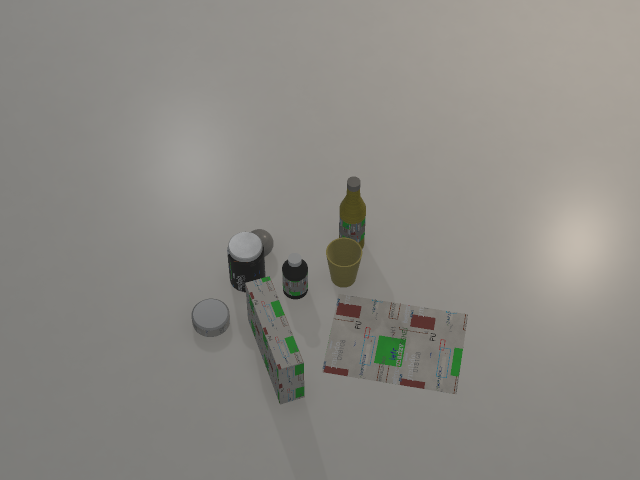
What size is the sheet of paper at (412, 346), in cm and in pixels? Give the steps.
True size: about 29.5 cm
Edge pixels: (330, 333), (461, 354)
Size in the image = sqrt((461 - 330)^2 + (354 - 333)^2) = 133 px
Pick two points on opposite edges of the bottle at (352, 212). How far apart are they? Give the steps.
True size: about 5.6 cm
Edge pixels: (340, 212), (365, 212)
Size in the image = 365 - 340 = 25 px
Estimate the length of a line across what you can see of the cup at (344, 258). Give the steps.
True size: about 11.2 cm
Edge pixels: (344, 238), (344, 287)
Size in the image = 287 - 238 = 49 px
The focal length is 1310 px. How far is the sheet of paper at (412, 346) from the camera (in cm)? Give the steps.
Depth = focal length * true size / size in the image = 1310 * 29.5 / 133 = 290.6 cm
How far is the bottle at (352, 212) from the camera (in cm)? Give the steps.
Depth = focal length * true size / size in the image = 1310 * 5.6 / 25 = 293.4 cm
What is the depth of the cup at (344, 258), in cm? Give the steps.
Depth = focal length * true size / size in the image = 1310 * 11.2 / 49 = 299.4 cm
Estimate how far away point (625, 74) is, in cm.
339.8
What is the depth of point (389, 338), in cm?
291.9
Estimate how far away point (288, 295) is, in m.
2.976
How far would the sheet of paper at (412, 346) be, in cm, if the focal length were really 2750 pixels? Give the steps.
Depth = focal length * true size / size in the image = 2750 * 29.5 / 133 = 610.0 cm
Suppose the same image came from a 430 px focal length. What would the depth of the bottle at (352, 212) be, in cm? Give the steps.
Depth = focal length * true size / size in the image = 430 * 5.6 / 25 = 96.3 cm
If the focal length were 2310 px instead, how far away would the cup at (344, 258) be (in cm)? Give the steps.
Depth = focal length * true size / size in the image = 2310 * 11.2 / 49 = 528.0 cm
